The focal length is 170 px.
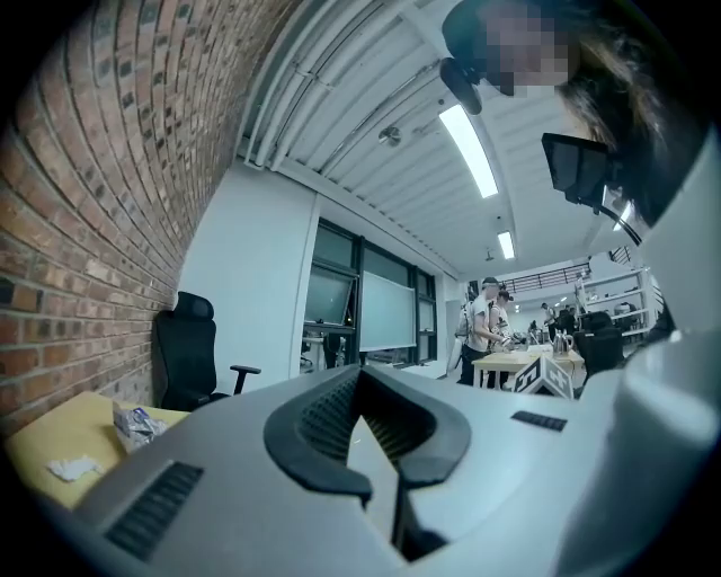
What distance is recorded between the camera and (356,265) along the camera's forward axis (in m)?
2.668

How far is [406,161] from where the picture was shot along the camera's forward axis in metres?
1.681

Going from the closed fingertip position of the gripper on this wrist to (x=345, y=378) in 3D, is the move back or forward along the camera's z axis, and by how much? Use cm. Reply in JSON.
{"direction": "back", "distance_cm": 2.0}

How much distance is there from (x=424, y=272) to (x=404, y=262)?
34.06 inches

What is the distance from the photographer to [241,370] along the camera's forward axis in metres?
1.015

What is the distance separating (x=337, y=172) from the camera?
1.930 meters

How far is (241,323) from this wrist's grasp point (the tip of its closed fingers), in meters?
1.520

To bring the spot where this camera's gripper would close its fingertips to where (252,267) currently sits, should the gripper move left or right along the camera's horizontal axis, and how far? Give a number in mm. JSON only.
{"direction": "left", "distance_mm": 946}

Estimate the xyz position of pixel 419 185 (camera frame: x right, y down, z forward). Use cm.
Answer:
(82.7, -133.2, 200.7)

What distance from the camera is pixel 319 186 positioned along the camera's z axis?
1921 millimetres

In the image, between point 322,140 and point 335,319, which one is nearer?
point 322,140

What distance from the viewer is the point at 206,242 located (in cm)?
113.3

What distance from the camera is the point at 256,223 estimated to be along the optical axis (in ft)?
4.760

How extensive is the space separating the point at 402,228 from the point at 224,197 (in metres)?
2.734

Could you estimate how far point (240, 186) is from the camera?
4.495 feet

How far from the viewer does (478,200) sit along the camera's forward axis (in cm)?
204.3

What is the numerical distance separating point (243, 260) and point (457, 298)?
5.206 meters

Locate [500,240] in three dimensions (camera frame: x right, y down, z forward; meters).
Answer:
(2.436, -0.759, 2.348)

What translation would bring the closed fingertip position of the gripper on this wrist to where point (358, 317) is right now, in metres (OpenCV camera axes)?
(0.008, 0.409, 2.300)

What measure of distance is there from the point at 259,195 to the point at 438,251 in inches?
145.09

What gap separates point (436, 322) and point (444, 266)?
146.0 centimetres

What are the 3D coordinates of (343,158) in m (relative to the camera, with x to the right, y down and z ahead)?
(-0.169, -1.475, 1.706)

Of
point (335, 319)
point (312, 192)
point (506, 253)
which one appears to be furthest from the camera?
point (506, 253)

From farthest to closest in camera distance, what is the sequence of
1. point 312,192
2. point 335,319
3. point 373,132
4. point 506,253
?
1. point 506,253
2. point 335,319
3. point 312,192
4. point 373,132

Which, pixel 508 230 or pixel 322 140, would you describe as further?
pixel 508 230

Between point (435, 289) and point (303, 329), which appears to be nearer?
point (303, 329)

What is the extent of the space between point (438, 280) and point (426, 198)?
2613mm
